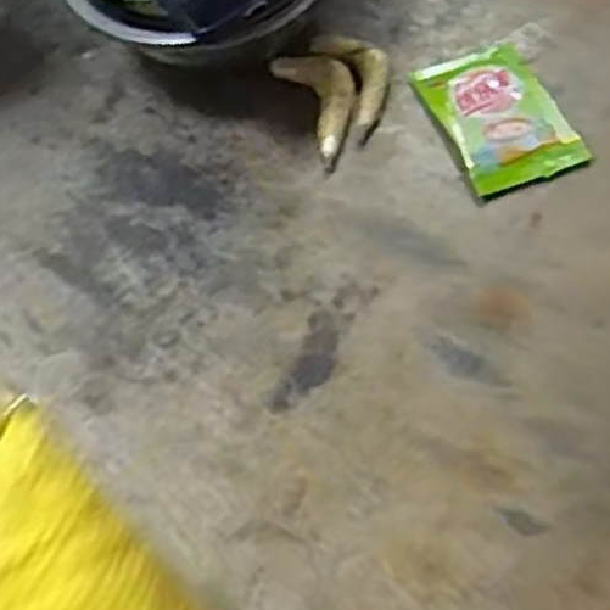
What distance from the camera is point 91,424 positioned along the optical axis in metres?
0.55

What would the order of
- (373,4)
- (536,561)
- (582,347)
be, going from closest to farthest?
1. (536,561)
2. (582,347)
3. (373,4)

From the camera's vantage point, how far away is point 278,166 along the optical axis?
2.045 feet

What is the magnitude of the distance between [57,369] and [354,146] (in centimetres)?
22.4

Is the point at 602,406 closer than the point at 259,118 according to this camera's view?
Yes

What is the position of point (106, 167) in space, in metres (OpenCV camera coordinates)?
(-0.126, -0.089, 0.637)

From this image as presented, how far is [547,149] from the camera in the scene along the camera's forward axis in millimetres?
603

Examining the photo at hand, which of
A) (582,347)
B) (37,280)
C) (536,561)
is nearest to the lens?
(536,561)

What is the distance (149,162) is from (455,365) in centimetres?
23.9

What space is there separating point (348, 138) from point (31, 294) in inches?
8.46

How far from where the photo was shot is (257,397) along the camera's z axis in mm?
545

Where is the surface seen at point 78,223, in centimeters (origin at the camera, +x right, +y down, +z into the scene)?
(-13.9, -5.1, 61.8)

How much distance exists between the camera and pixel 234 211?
0.61 m

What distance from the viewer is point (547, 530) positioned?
19.49 inches

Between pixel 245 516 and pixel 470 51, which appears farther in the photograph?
pixel 470 51

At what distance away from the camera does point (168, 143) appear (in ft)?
2.10

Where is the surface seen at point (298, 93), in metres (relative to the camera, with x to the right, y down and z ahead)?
(-0.004, -0.141, 0.644)

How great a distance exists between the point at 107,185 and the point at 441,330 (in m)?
0.23

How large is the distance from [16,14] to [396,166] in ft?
1.01

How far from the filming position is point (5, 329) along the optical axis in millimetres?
586

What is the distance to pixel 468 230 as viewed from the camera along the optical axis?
1.931 ft

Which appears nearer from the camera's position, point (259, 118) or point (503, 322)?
point (503, 322)

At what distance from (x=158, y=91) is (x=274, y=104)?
81 millimetres
